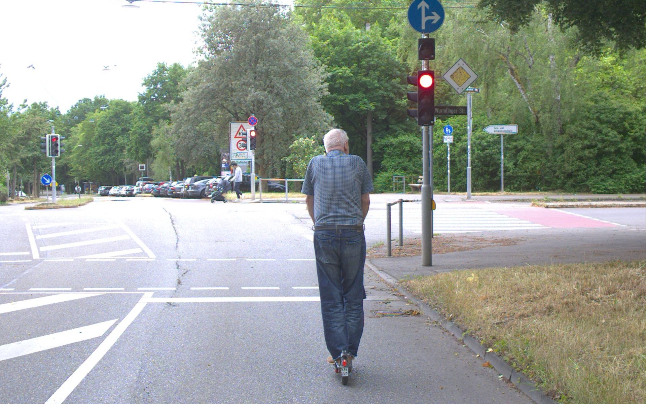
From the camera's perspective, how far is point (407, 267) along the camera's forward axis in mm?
18595

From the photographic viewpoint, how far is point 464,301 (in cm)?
1218

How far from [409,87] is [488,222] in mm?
36490

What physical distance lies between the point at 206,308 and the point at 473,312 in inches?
136

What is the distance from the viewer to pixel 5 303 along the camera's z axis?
1386cm

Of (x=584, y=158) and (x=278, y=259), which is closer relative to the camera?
(x=278, y=259)

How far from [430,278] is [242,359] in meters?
6.83

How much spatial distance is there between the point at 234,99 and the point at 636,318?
50.7 m

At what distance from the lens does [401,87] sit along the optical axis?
221ft

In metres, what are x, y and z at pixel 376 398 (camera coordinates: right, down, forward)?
(0.40, 1.43, 8.25)

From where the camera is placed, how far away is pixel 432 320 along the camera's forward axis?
12.7m

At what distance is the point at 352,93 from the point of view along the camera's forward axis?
222 feet

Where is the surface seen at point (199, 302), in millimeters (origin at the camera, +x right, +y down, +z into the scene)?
(-1488, 1264, 14077)

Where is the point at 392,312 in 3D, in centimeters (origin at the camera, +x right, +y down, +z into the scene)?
(82, 131, 1330)

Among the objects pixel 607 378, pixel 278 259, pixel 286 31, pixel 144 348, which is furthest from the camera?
pixel 286 31

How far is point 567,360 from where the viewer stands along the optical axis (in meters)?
8.26

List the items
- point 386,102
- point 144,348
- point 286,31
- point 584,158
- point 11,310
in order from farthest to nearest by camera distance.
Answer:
point 386,102
point 286,31
point 584,158
point 11,310
point 144,348

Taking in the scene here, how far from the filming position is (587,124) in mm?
48324

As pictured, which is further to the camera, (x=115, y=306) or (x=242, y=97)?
(x=242, y=97)

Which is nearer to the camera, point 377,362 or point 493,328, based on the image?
point 377,362

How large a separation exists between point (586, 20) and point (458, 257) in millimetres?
5710

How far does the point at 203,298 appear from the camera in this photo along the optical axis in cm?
1458

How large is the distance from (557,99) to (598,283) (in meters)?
37.7
